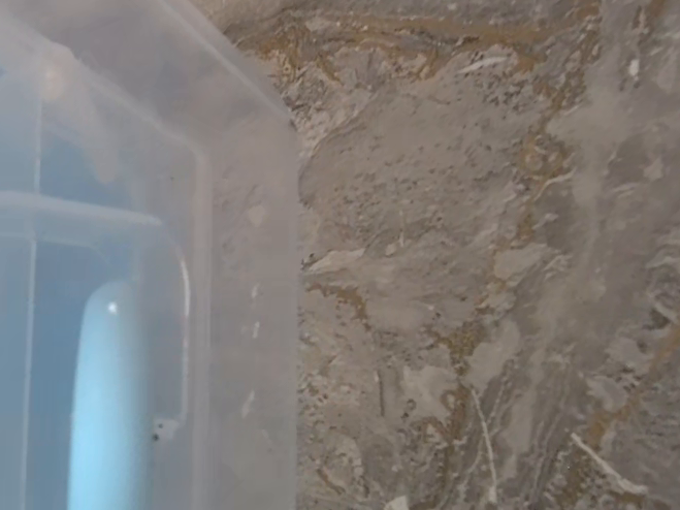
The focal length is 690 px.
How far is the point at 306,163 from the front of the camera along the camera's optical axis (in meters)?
0.217

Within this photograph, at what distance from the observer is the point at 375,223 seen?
0.685ft

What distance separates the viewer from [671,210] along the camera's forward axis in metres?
0.198

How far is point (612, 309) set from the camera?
194 millimetres

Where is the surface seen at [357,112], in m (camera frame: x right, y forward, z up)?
(0.002, 0.217, 0.037)

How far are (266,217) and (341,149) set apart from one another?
27 millimetres

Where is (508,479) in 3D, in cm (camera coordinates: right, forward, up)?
(3.8, 18.8, -5.2)

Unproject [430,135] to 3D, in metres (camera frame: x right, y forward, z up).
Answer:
(0.020, 0.212, 0.029)

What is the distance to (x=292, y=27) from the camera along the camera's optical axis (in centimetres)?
22.7

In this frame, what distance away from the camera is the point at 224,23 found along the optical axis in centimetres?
23.3

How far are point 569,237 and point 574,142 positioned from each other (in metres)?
0.022

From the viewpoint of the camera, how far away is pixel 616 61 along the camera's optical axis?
0.682 feet

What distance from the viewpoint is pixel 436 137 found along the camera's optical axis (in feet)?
0.694

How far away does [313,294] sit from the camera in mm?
207

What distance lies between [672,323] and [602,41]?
0.066 m
